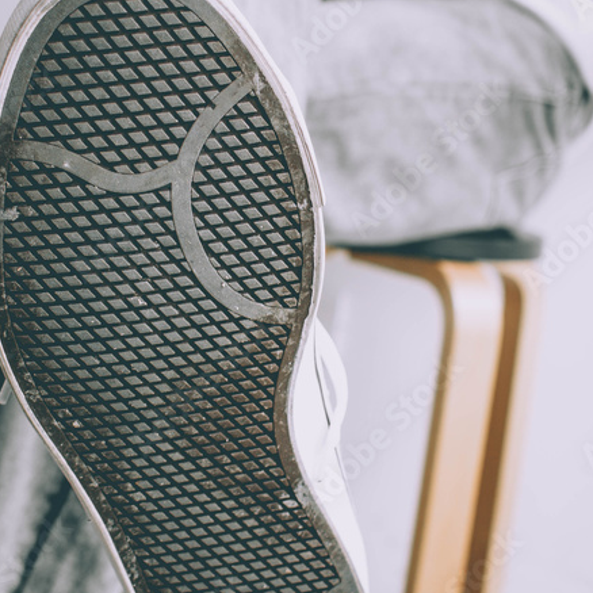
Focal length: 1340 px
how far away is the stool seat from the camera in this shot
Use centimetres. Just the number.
101.6
